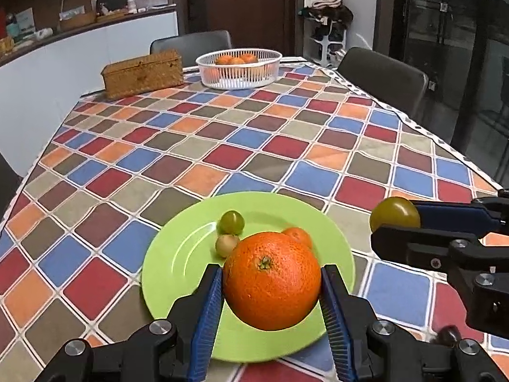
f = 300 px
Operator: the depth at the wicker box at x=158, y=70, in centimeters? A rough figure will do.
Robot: 80 centimeters
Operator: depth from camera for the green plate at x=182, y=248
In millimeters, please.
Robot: 320 millimeters
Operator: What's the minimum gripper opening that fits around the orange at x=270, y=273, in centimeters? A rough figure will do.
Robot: 4 centimeters
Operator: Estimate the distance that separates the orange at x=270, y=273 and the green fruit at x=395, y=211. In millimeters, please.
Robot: 79 millimeters
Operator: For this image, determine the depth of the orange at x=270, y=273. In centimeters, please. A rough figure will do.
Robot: 11 centimeters
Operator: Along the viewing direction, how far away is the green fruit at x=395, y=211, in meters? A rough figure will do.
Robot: 0.15 meters
